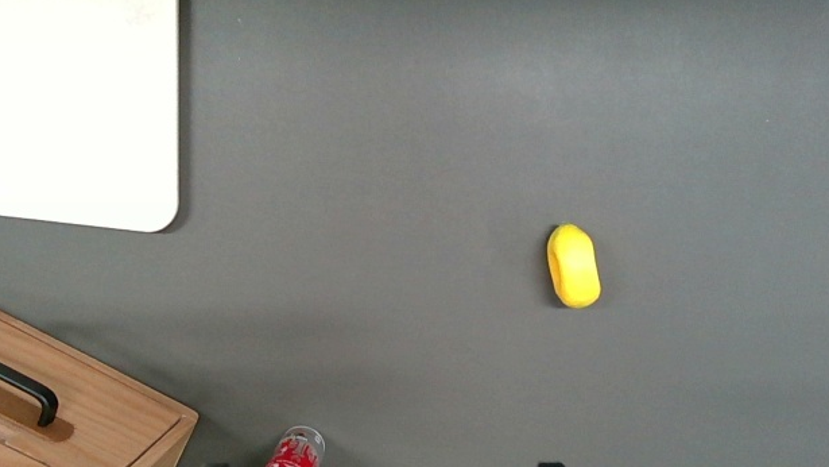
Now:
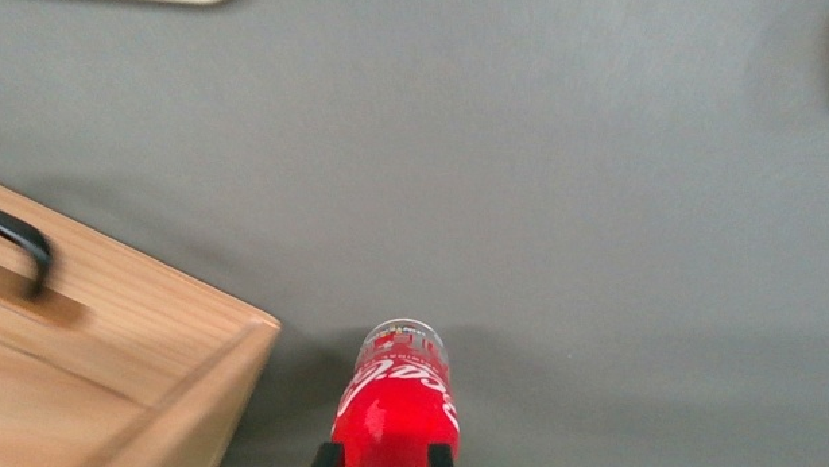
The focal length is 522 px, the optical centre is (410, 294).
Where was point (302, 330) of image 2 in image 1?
[215, 419]
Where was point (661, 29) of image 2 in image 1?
[432, 249]
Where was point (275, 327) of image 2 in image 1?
[194, 421]
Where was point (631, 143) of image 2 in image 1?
[418, 315]
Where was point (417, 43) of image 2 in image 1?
[280, 254]
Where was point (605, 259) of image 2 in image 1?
[406, 384]
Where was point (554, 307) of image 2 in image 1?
[375, 412]
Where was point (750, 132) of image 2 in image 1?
[494, 311]
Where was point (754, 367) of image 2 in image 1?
[512, 456]
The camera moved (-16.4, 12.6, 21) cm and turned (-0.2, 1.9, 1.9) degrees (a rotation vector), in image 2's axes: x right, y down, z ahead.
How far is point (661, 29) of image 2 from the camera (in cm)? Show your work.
In image 1: (432, 249)
Lens distortion: small
Corrected for the turn = (432, 249) rotated by (0.2, -1.9, -1.9) degrees = (413, 247)
Disparity in x = 413 - 661 = -248 px
Pixels from centre = 413 - 410 = 3 px
Depth = (focal length * move right - pixels from centre * move ahead) / disparity = (522 * (-16.4) - 3 * 21) / (-248) = (-8560.8 - 63) / (-248) = -8623.8 / (-248) = 34.8 cm
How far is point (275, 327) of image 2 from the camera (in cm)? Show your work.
In image 1: (194, 421)
Lens distortion: small
Corrected for the turn = (194, 421) rotated by (0.2, -1.9, -1.9) degrees = (178, 428)
Disparity in y = 428 - 327 = 101 px
Pixels from centre = 428 - 294 = 134 px
Depth = (focal length * move down - pixels from centre * move ahead) / disparity = (522 * 12.6 - 134 * 21) / 101 = (6577.2 - 2814) / 101 = 3763.2 / 101 = 37.3 cm
